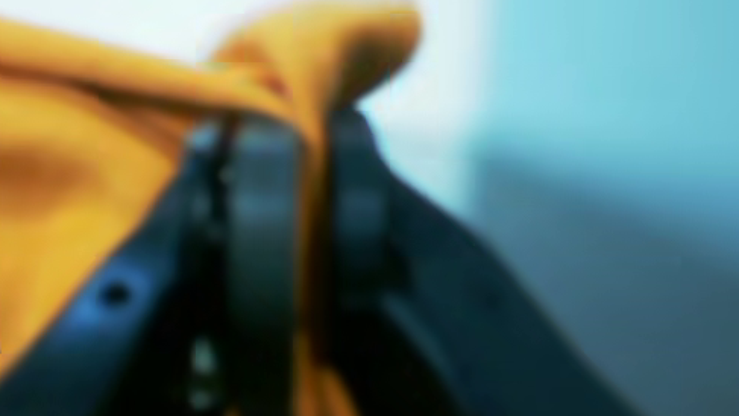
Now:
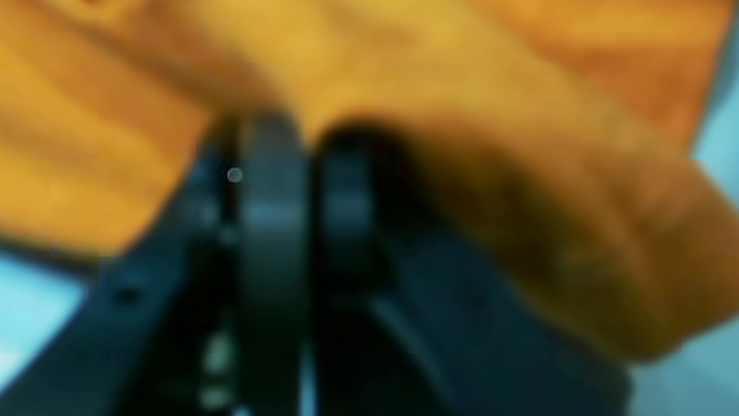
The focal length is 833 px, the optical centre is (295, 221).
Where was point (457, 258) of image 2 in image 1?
on the gripper
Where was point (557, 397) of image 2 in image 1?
on the gripper
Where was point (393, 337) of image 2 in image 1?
on the gripper
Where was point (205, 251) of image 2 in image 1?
on the gripper
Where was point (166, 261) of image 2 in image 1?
on the gripper
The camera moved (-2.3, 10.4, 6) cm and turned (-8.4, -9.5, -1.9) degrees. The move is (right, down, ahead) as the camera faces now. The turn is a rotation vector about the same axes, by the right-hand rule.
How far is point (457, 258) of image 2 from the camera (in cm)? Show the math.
Match in image 1: it moves with the camera, so can't triangulate
Estimated depth ≈ 8.8 cm
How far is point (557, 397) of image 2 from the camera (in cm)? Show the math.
Match in image 1: it moves with the camera, so can't triangulate
Estimated depth ≈ 6.9 cm
